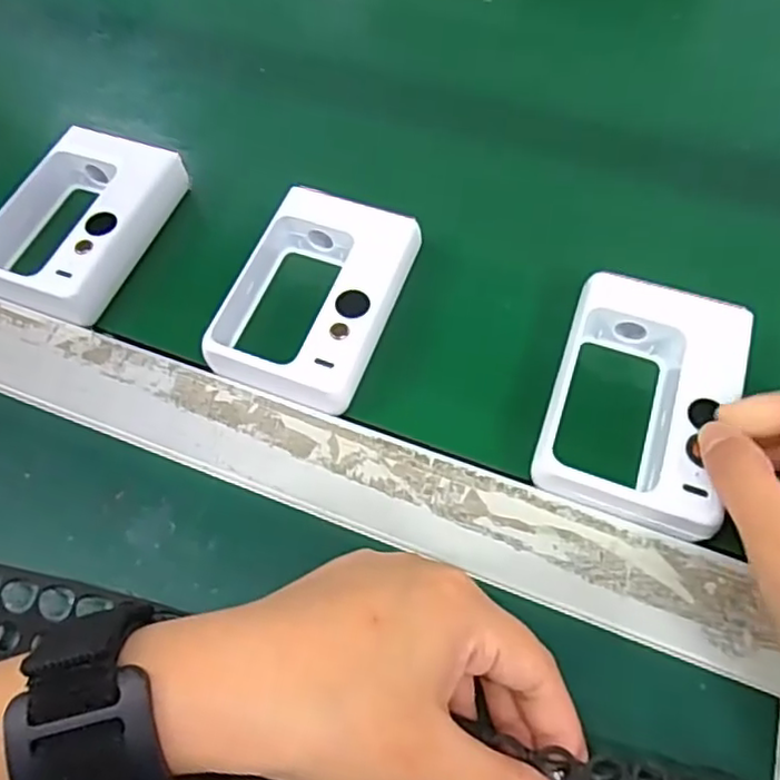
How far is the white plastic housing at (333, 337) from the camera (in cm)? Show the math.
Edges: (352, 200), (265, 391)
True size ~ 9.1 cm
Size in the image = sqrt((352 - 265)**2 + (391 - 200)**2) = 210 px
Focal length ~ 700 px
Distance = focal length * true size / size in the image = 700 * 9.1 / 210 = 30.3 cm
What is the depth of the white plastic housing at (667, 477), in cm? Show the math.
Edges: (686, 292), (625, 520)
True size ~ 9.3 cm
Size in the image = sqrt((686 - 625)**2 + (520 - 292)**2) = 236 px
Distance = focal length * true size / size in the image = 700 * 9.3 / 236 = 27.6 cm
